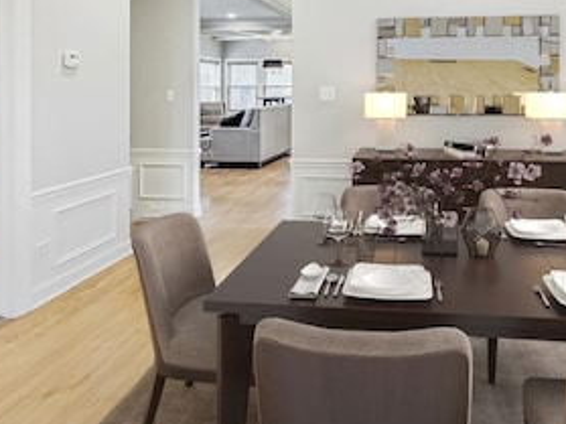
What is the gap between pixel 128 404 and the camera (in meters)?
2.58

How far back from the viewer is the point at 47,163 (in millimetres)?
3659

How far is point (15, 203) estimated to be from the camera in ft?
11.5

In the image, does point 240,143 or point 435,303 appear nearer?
point 435,303

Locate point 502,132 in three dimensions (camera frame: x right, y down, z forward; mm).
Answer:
(1816, -652, 4467)

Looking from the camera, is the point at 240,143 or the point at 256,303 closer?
the point at 256,303

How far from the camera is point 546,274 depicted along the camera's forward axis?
1.71 meters

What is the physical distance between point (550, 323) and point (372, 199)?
55.6 inches

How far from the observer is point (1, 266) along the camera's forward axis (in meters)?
3.52

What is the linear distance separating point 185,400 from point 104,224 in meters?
2.11

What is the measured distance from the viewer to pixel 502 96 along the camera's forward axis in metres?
4.39

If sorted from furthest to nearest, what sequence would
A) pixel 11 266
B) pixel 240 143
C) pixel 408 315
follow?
pixel 240 143, pixel 11 266, pixel 408 315

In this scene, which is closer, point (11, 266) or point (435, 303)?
point (435, 303)

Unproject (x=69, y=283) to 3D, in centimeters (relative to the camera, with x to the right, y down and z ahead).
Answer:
(-135, 43, 403)

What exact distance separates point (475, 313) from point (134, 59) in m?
5.22

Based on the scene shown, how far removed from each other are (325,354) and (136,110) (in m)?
5.26

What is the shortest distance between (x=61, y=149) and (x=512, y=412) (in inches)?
117

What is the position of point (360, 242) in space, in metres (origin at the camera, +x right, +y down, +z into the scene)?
(0.27, 0.10, 1.95)

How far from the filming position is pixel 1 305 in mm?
3579

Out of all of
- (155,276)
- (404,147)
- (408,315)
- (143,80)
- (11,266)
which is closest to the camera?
(408,315)

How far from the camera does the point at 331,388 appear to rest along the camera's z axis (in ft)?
4.02

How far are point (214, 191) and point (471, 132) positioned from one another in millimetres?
4087

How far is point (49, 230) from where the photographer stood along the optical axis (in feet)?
12.3
